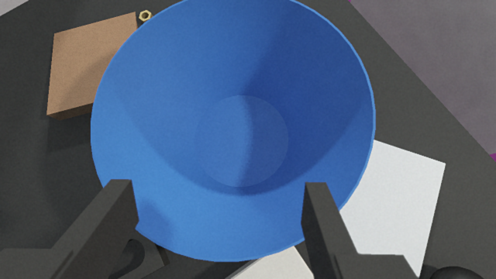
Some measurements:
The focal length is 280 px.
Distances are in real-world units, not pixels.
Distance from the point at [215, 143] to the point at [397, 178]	16.5 centimetres
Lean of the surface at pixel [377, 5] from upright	0 deg
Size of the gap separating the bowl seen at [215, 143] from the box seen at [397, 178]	4.0 centimetres
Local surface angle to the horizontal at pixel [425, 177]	0 deg
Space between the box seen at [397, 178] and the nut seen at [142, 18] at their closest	25.7 centimetres
